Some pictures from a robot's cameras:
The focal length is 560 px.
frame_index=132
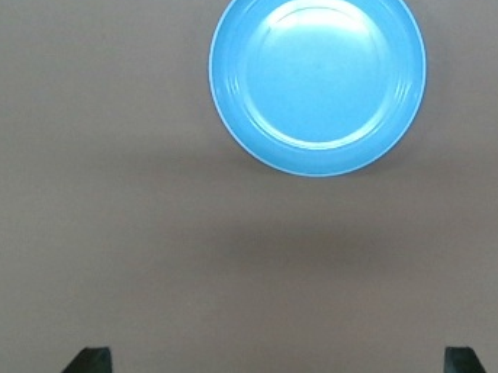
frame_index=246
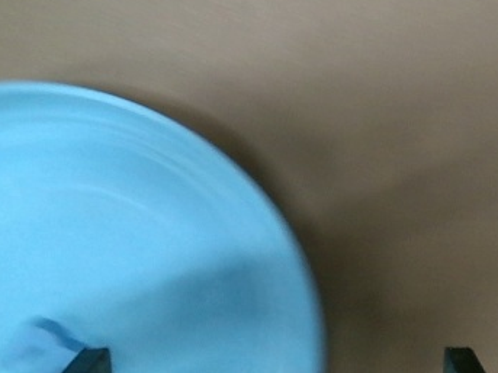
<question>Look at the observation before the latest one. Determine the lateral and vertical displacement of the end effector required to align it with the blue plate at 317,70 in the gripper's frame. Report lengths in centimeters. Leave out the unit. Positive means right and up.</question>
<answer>(1.1, 10.2)</answer>
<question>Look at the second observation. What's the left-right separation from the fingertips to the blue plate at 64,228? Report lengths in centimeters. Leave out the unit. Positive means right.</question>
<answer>-8.4</answer>
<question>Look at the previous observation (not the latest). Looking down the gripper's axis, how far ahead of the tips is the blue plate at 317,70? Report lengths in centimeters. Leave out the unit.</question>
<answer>37.5</answer>
